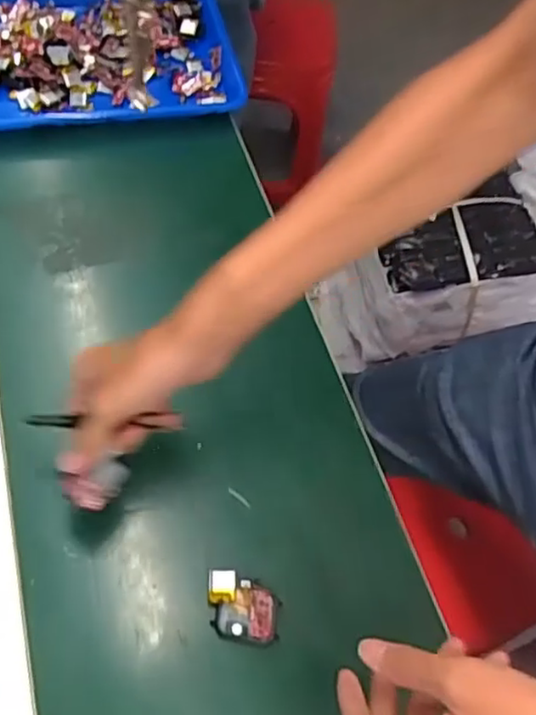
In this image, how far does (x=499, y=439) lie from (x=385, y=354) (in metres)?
0.537

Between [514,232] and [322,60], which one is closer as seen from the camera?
[514,232]

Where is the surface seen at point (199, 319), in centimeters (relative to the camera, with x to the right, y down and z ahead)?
(-4.5, -2.5, 40.4)

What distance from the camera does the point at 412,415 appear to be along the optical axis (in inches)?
26.85

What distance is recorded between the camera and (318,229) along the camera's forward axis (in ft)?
1.278

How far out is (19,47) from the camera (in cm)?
69.4

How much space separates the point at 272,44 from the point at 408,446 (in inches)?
38.24

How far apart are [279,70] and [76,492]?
1.026 m

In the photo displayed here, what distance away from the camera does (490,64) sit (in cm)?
36.1

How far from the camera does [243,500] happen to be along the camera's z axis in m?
0.525

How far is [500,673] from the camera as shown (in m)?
0.362

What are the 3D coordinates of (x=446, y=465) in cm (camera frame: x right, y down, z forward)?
(16.7, 10.1, 66.6)

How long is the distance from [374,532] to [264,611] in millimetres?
105

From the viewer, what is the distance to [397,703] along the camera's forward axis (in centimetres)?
41.6

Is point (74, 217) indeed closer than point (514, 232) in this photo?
Yes

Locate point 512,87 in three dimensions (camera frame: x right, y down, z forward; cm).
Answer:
(13.1, -14.9, 36.4)

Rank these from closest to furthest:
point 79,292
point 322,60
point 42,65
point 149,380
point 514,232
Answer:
1. point 149,380
2. point 79,292
3. point 42,65
4. point 514,232
5. point 322,60

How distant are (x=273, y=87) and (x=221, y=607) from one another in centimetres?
104.5

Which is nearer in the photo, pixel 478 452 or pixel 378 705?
pixel 378 705

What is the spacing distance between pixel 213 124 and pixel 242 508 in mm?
428

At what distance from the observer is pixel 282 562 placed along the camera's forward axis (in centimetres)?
51.0

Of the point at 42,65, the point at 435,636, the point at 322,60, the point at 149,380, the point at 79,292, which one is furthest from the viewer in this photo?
the point at 322,60

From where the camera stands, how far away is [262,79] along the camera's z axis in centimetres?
123.1
